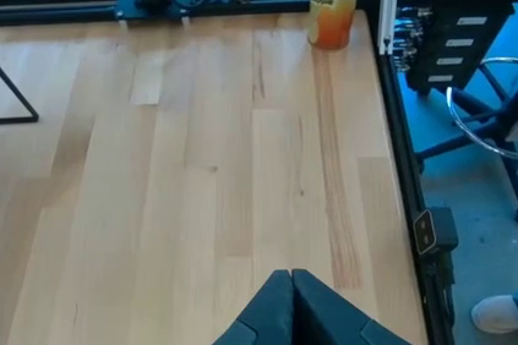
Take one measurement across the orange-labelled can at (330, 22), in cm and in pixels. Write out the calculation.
True size ≈ 6.4 cm
Endpoints: (309, 22), (352, 22)
Size in pixels = 352 − 309 = 43 px
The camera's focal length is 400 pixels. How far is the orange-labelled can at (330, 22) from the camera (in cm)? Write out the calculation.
Depth = focal length × true size ÷ size in pixels = 400 × 6.4 ÷ 43 = 59.5 cm
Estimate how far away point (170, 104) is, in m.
0.595
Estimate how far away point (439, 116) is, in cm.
154.2
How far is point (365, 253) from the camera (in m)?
0.481
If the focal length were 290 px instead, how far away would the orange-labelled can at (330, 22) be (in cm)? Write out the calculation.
Depth = focal length × true size ÷ size in pixels = 290 × 6.4 ÷ 43 = 43.2 cm
